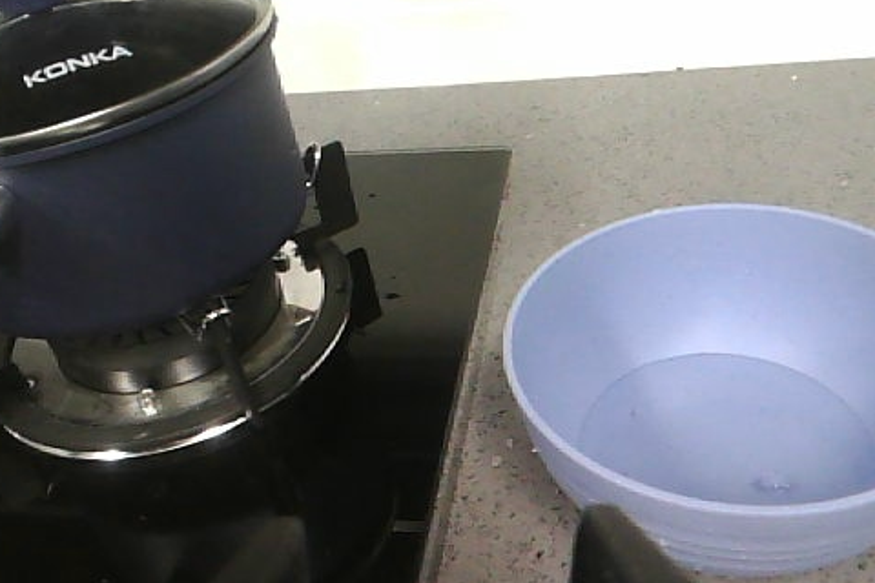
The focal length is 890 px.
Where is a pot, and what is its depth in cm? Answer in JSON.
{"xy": [84, 159], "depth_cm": 30.0}
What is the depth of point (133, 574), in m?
0.33
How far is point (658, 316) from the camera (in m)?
0.36
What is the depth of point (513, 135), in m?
0.57
